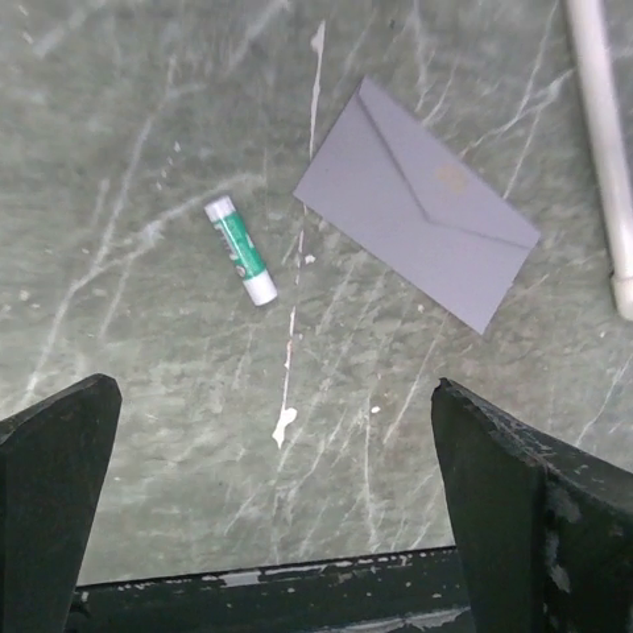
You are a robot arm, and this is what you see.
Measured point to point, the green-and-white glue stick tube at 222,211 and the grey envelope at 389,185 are 145 mm apart.
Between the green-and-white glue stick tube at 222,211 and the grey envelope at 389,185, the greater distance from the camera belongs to the grey envelope.
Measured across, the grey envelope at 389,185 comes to 109 mm.
